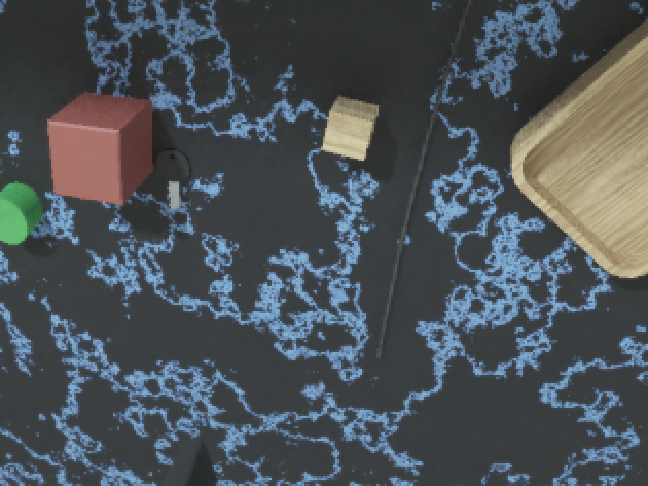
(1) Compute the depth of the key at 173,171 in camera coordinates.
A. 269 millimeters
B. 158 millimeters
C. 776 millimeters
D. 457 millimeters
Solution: D
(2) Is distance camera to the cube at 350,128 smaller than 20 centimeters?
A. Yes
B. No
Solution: B
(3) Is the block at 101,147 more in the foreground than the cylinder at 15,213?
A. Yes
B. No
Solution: A
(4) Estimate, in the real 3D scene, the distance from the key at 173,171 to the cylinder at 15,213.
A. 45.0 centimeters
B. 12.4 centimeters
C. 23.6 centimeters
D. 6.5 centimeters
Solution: B
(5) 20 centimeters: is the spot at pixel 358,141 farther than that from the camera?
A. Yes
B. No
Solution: A
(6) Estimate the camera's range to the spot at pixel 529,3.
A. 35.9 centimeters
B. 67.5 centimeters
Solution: A
